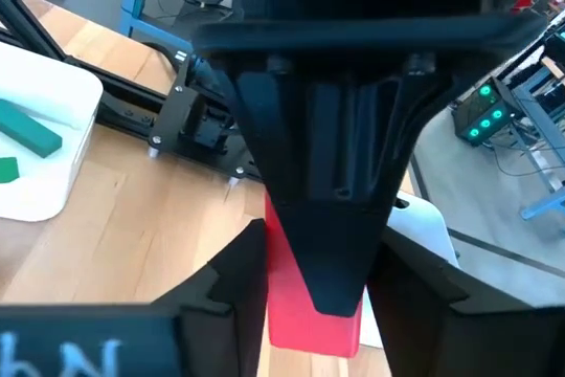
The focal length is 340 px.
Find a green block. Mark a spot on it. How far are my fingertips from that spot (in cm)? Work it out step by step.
Where the fingertips would meet: pixel (312, 244), depth ≈ 10.9 cm
Green block: pixel (1, 114), depth ≈ 34.2 cm
Ahead = object depth - fingertip depth = 34.2 - 10.9 = 23.3 cm
Right of the fingertips ≈ -29.2 cm
Down from the fingertips ≈ -9.1 cm
Total distance = √(ahead² + right² + down²) = √(23.3² + (-29.2)² + (-9.1)²) = 38.4 cm
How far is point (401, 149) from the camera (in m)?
0.065
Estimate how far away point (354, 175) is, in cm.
7.0
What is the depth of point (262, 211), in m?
0.447
